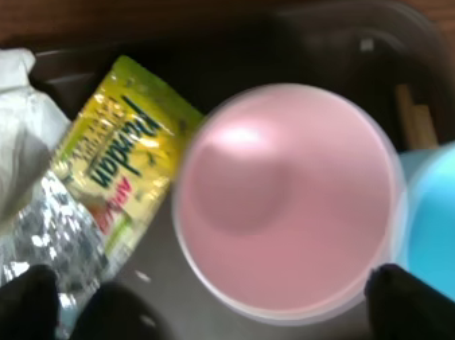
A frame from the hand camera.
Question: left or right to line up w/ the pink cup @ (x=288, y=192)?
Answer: right

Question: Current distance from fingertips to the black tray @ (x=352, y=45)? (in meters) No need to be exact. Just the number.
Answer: 0.18

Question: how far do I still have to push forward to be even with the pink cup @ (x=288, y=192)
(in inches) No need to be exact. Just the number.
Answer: 3

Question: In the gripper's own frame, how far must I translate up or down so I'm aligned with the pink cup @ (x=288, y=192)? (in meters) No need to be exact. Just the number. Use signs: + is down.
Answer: 0.02

